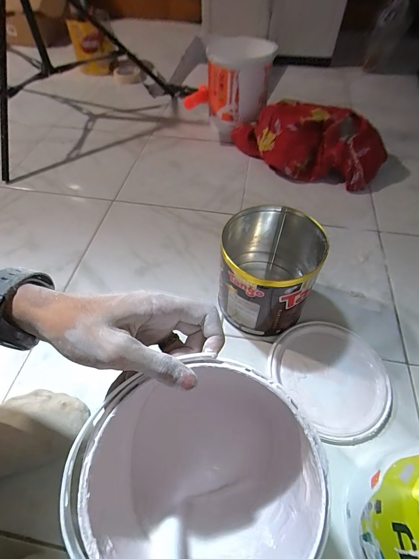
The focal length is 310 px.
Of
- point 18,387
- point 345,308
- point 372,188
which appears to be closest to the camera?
point 18,387

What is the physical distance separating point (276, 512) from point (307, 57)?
1.457 m

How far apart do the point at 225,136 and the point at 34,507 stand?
3.035 feet

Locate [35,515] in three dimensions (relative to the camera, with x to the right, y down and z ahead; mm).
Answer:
(-208, 283, 367)

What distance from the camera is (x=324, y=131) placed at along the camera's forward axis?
2.388 feet

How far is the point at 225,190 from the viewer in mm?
755

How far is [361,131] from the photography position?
0.720m

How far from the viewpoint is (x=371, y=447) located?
41.6cm

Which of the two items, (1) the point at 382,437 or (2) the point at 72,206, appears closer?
(1) the point at 382,437

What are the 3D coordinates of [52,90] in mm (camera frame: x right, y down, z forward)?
(-574, -692, 1120)

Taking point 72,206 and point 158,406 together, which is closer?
point 158,406

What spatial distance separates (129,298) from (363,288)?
487 millimetres

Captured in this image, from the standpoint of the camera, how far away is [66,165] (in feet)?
2.660

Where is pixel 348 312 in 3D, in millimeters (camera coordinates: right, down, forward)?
(246, 58, 542)

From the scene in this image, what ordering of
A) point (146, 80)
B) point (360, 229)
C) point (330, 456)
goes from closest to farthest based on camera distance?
point (330, 456), point (360, 229), point (146, 80)

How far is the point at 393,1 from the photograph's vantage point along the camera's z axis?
1089 millimetres

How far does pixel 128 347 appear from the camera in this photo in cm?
21.0

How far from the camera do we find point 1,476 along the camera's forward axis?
14.84 inches

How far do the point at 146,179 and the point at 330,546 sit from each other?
773mm

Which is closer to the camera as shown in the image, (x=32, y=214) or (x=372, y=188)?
(x=32, y=214)

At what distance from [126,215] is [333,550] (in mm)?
658

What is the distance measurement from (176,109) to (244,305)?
828 millimetres

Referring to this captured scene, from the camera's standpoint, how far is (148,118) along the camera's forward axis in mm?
985
